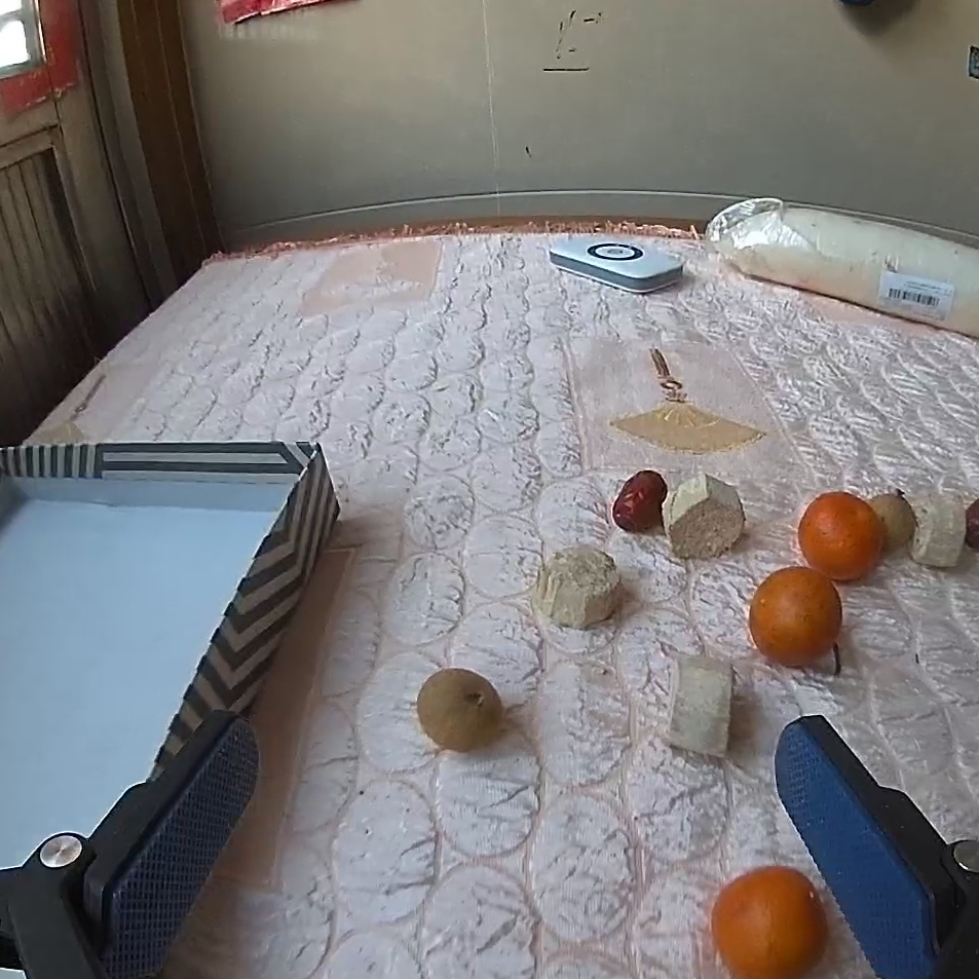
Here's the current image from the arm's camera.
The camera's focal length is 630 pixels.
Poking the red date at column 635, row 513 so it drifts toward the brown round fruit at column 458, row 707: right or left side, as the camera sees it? Right
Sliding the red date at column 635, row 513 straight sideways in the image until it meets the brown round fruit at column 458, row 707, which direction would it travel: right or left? Left
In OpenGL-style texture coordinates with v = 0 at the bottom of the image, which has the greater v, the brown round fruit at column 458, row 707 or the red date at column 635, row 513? The red date
